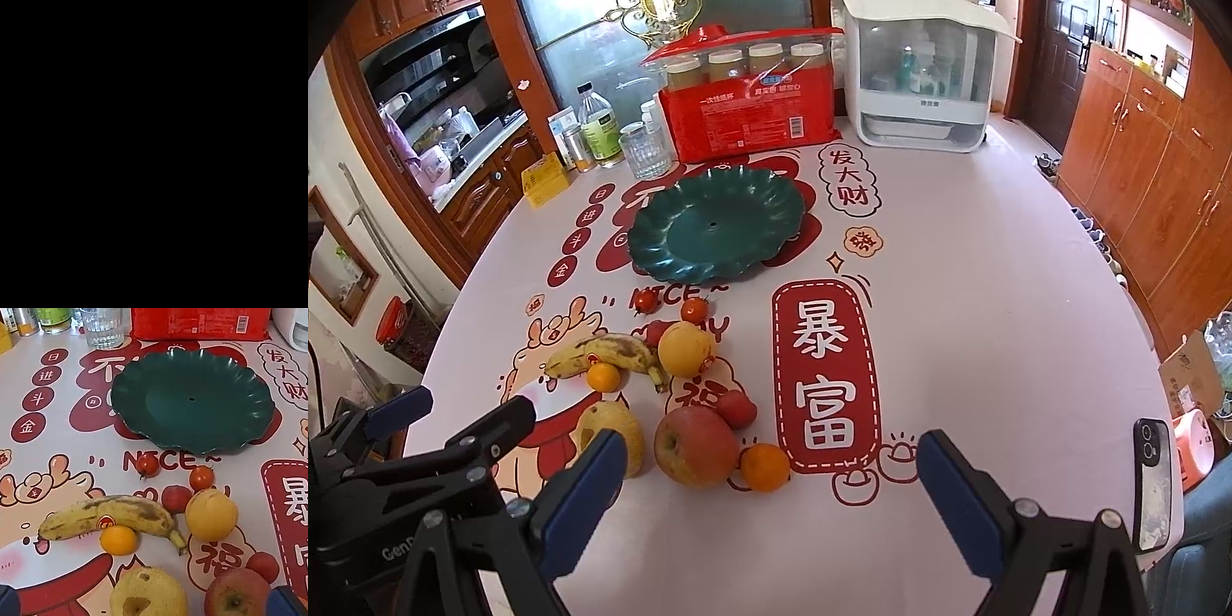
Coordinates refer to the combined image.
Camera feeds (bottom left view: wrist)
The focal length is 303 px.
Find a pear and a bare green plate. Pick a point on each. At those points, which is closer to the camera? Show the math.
Pear: at (149, 608), depth ~ 23.0 cm
Bare green plate: at (191, 402), depth ~ 42.2 cm
Compare the depths: 23.0 < 42.2
Answer: pear
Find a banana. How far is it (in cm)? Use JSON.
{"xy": [111, 511], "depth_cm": 30.5}
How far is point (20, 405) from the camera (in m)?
0.451
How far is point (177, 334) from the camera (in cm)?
51.6
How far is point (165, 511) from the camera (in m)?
0.311
